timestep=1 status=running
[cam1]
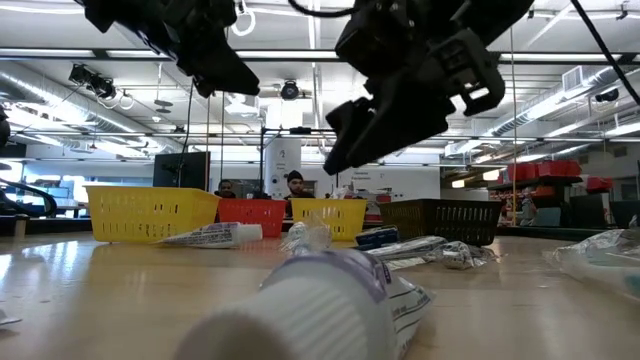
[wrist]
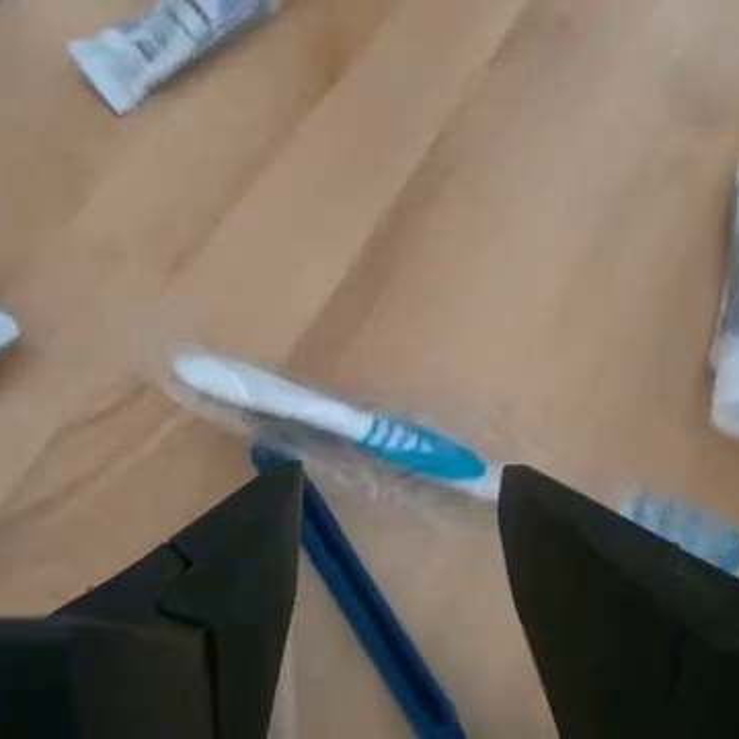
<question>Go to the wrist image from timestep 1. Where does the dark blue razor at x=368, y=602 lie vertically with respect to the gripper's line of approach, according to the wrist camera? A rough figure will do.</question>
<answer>About 6 centimetres down.</answer>
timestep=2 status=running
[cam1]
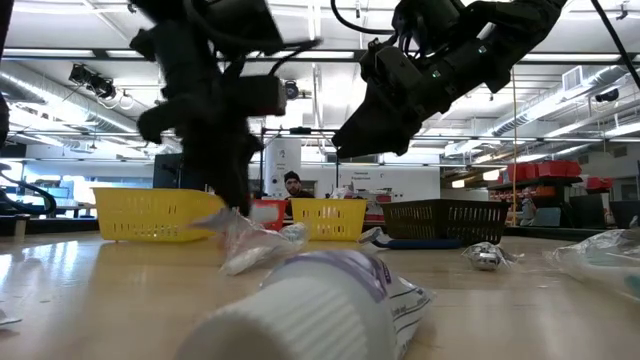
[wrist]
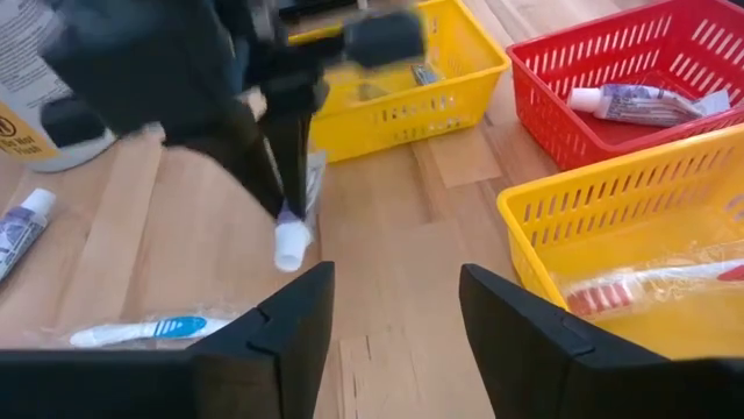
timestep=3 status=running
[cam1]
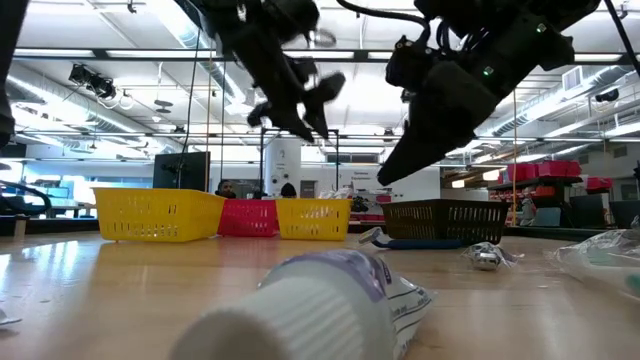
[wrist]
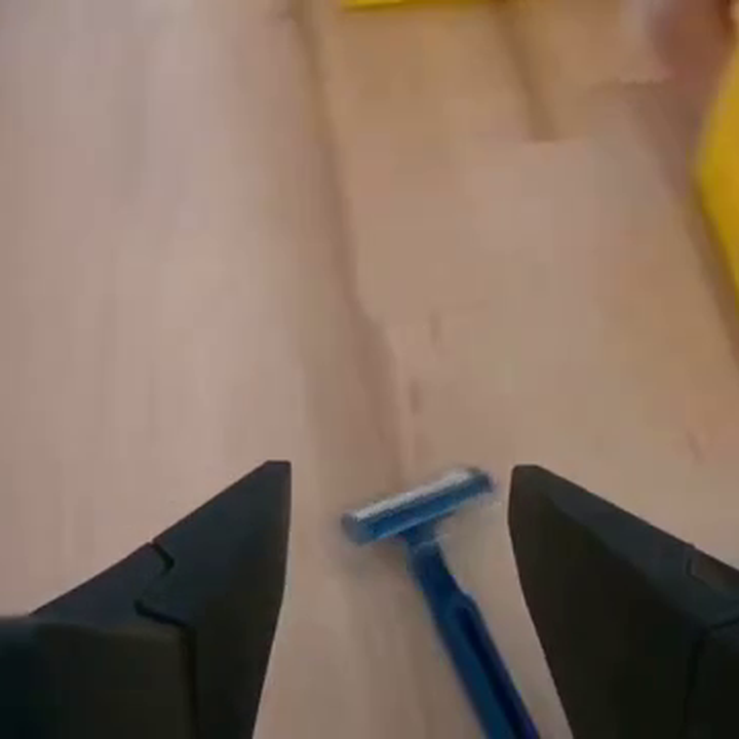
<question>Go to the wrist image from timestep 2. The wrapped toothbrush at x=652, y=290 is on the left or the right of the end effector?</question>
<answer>For the wrapped toothbrush at x=652, y=290, it's right.</answer>
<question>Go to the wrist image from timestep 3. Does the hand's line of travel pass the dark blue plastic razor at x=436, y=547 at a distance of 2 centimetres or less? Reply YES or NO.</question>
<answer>NO</answer>
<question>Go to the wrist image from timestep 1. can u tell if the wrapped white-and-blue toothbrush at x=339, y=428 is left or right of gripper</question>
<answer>Should be left.</answer>
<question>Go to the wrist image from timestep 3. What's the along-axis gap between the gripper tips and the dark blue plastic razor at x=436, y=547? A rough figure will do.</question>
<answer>5 centimetres ahead.</answer>
